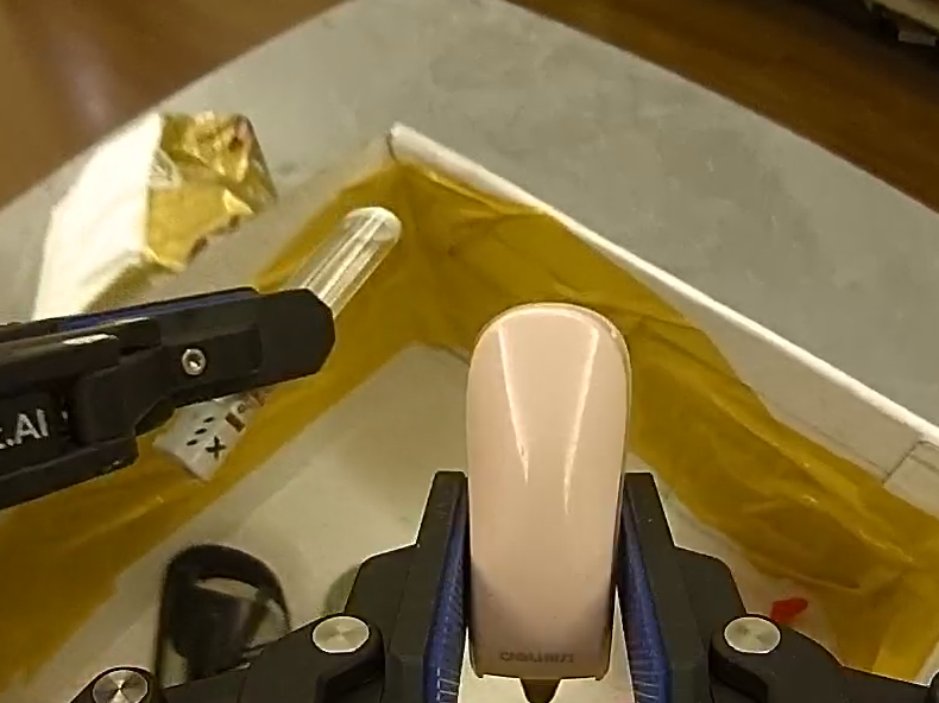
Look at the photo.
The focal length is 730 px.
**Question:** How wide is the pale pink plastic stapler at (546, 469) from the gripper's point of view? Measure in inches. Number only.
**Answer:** 0.8

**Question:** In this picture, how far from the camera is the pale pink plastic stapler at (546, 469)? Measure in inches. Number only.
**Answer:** 3.9

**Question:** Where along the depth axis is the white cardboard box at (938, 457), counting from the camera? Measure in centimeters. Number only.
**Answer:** 15.7

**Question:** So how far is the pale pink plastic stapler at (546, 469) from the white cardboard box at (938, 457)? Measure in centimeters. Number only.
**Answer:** 11.4

